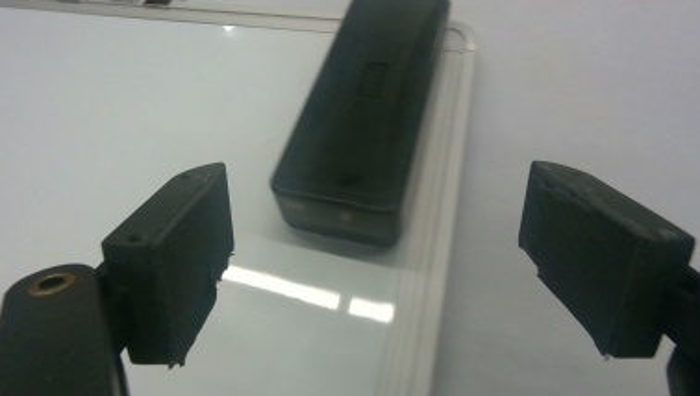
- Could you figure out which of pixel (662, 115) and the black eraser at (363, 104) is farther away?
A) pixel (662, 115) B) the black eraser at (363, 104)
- A
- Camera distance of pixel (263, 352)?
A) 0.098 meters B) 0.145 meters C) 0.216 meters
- B
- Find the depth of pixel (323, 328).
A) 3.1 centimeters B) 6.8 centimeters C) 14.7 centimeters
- C
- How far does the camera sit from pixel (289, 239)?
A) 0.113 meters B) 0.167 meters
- B
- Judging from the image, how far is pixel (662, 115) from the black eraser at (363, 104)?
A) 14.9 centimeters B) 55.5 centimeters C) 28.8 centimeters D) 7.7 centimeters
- A
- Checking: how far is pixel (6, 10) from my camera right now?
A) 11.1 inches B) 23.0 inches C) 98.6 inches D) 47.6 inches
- A
